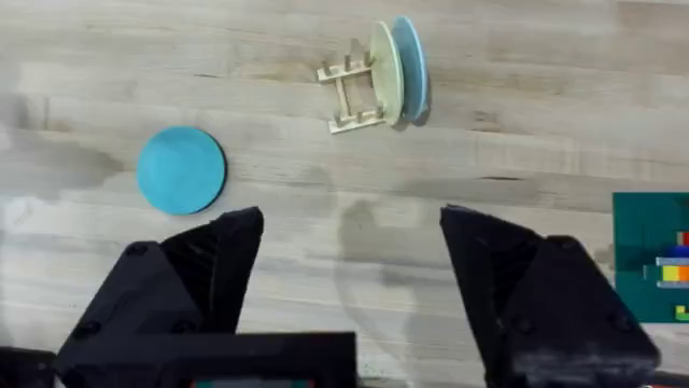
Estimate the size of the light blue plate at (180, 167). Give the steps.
Actual span ≈ 11.7 cm
Edge pixels: (137, 170), (225, 170)
Apparent span = 225 - 137 = 88 px
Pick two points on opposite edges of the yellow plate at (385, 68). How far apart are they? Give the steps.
Actual span ≈ 10.9 cm
Edge pixels: (381, 21), (392, 124)
Apparent span = √((392 - 381)² + (124 - 21)²) = 104 px
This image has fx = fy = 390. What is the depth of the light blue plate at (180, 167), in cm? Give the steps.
Distance from the camera = focal length · actual span / apparent span = 390 · 11.7 / 88 = 51.9 cm
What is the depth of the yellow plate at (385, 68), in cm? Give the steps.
Distance from the camera = focal length · actual span / apparent span = 390 · 10.9 / 104 = 40.9 cm
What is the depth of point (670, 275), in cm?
42.0
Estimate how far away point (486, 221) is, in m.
0.165
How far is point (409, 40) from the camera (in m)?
0.405
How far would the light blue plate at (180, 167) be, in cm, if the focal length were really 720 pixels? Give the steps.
Distance from the camera = focal length · actual span / apparent span = 720 · 11.7 / 88 = 95.7 cm
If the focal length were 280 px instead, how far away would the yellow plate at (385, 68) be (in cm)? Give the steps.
Distance from the camera = focal length · actual span / apparent span = 280 · 10.9 / 104 = 29.3 cm
